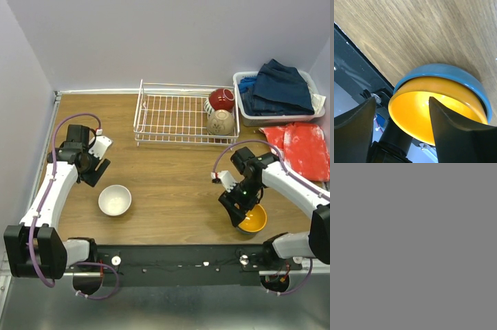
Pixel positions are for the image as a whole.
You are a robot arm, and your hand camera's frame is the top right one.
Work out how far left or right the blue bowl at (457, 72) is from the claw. right by 56 millimetres
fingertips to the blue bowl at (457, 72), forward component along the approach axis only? 11 millimetres
